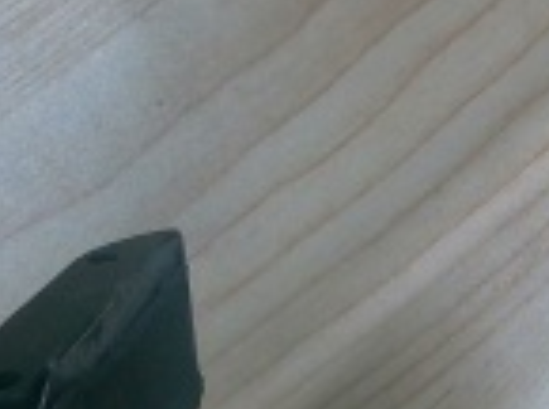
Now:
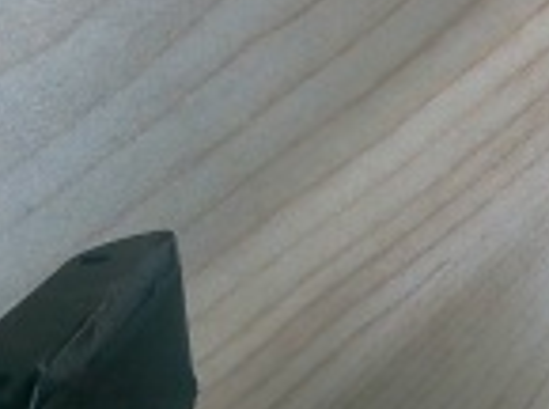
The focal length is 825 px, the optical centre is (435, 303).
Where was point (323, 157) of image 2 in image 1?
[341, 292]
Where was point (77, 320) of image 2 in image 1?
on the gripper
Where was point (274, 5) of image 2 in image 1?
[297, 154]
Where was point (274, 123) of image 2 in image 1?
[296, 261]
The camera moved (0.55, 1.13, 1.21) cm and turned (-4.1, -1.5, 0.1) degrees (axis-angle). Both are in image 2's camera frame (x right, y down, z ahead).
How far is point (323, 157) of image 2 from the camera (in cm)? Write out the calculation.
In image 1: (341, 292)
Lens distortion: small
Corrected for the turn = (341, 292) rotated by (4.1, 1.5, -0.1) degrees = (362, 233)
Parallax in y = 233 − 157 = 76 px
Pixels from centre = 233 − 303 = -70 px
Depth = (focal length × move down − pixels from centre × move ahead) / parallax = (825 × 1.13 − (-70) × 1.21) / 76 = (932.25 − (-84.7)) / 76 = 1016.95 / 76 = 13.4 cm
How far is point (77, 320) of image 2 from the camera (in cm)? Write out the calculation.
In image 1: it moves with the camera, so can't triangulate
Estimated depth ≈ 7.5 cm
